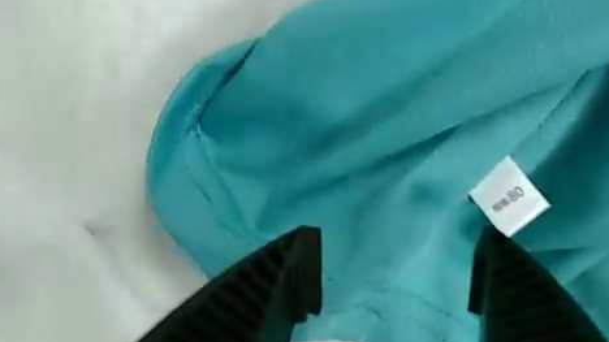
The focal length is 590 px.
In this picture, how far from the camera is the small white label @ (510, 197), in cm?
16.6 centimeters
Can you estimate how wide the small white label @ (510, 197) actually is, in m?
0.015 meters
